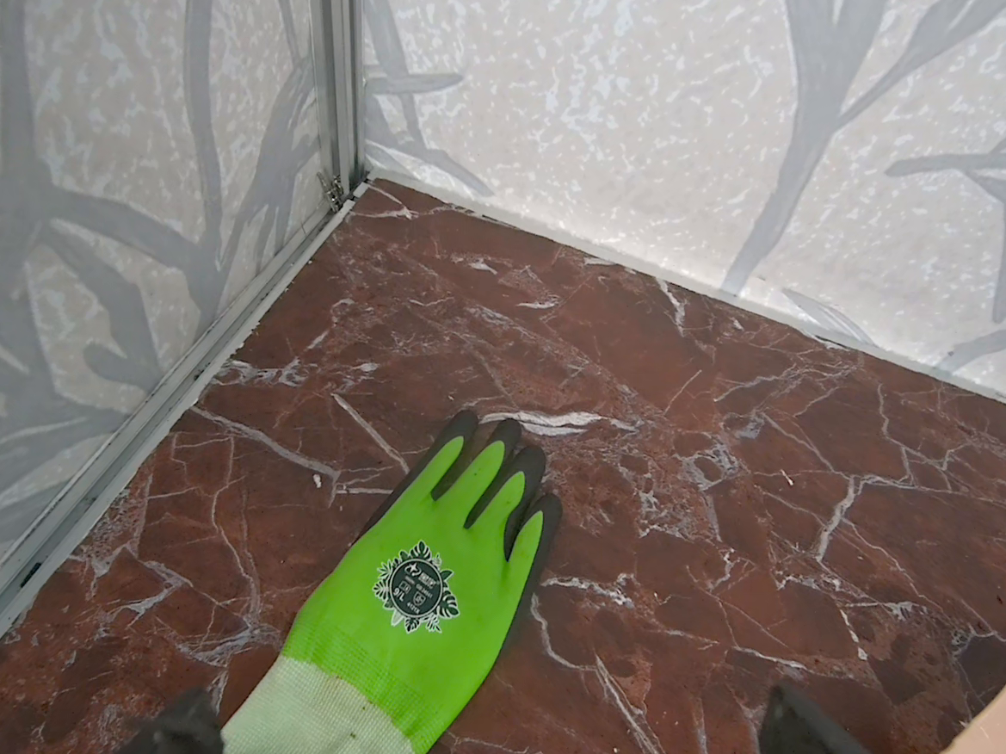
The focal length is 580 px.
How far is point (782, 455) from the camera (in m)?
0.427
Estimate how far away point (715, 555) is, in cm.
37.1
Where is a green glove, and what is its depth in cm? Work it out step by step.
Location: (398, 636)
Endpoints: (317, 590), (469, 699)
Size in pixels = √((469 − 317)² + (699 − 590)²) = 187 px
Actual size ≈ 9.3 cm
Distance from the camera = focal length × actual size ÷ size in pixels = 580 × 9.3 ÷ 187 = 28.8 cm
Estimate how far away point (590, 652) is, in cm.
32.4
